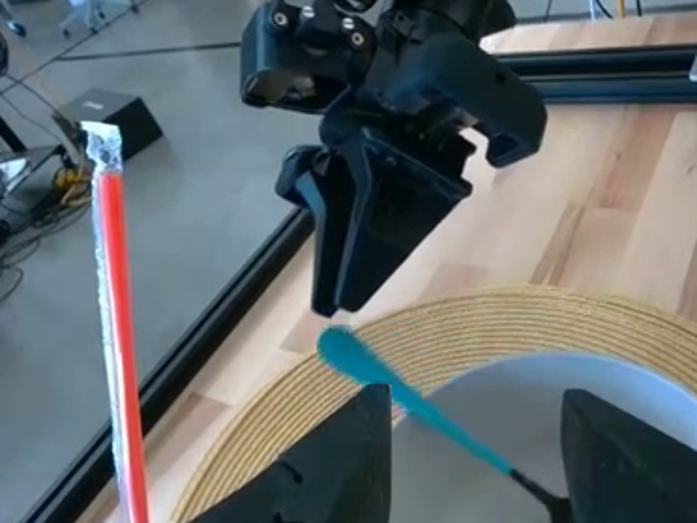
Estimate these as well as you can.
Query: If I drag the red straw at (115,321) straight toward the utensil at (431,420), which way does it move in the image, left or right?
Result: Right.
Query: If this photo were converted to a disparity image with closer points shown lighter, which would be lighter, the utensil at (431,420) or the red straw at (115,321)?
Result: The red straw.
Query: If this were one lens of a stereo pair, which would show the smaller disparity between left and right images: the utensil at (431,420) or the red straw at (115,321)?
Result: The utensil.
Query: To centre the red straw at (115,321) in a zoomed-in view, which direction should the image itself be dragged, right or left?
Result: Right.
